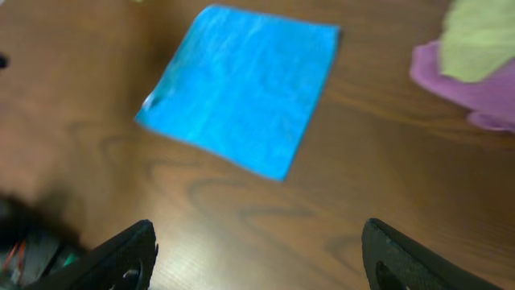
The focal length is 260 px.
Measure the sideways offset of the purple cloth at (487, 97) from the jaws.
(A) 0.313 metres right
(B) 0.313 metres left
(A) 0.313 metres right
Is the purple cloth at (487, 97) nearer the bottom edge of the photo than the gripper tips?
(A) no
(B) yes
(A) no
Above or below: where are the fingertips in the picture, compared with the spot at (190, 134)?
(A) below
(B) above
(A) below
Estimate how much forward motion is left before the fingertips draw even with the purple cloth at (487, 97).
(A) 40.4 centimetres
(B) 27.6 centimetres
(B) 27.6 centimetres
